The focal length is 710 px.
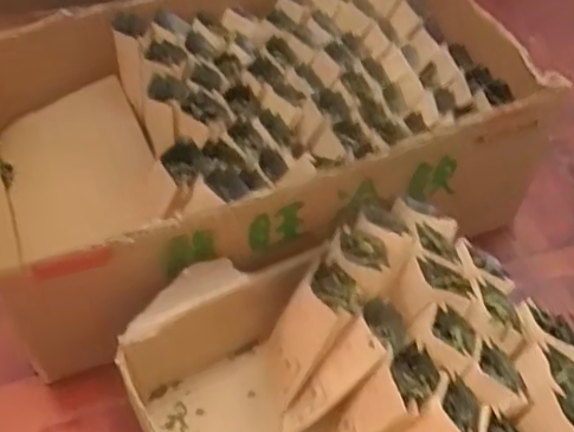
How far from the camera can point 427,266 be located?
431mm

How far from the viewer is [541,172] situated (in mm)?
607

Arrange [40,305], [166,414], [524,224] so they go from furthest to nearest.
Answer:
[524,224]
[166,414]
[40,305]

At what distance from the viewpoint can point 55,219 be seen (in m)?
0.622

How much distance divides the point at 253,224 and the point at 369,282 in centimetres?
8.0

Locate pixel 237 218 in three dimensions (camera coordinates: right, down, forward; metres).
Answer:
(-0.030, 0.001, 0.430)

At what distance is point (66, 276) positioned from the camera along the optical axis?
0.408 metres

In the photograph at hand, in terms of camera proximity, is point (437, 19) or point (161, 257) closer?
point (161, 257)

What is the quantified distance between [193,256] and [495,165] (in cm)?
22.4

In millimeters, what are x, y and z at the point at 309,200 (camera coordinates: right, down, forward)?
(14, -10, 445)

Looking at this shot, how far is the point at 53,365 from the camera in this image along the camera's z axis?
47.9cm

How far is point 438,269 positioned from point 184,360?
178mm

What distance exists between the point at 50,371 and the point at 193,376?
3.69 inches

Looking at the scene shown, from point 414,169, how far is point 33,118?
32.5 cm

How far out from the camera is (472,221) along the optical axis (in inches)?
21.73

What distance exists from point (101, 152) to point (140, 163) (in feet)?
0.111

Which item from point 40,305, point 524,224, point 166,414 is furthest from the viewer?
point 524,224

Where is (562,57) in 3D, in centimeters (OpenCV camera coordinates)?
(28.3, -16.3, 71.3)

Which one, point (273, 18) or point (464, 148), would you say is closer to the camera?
point (464, 148)

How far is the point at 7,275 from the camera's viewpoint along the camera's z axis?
39.7 cm

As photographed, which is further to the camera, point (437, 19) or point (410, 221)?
point (437, 19)

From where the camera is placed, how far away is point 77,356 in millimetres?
478

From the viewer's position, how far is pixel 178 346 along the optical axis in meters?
0.459
